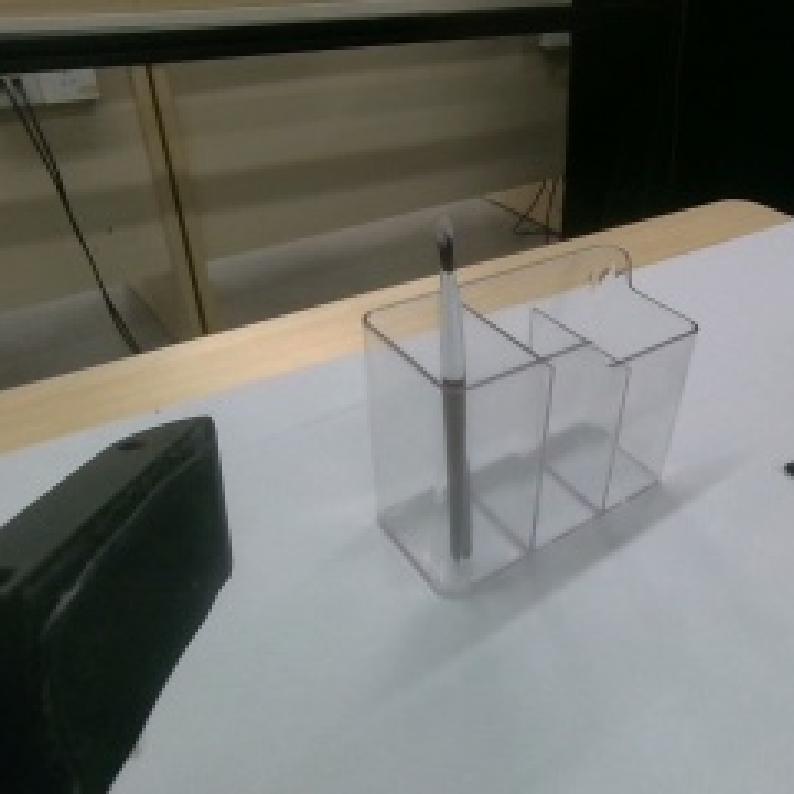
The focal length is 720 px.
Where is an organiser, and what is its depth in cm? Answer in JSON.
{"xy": [580, 411], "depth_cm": 26.9}
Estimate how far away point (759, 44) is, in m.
1.274
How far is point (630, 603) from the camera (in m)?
0.285
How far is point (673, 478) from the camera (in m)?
0.348
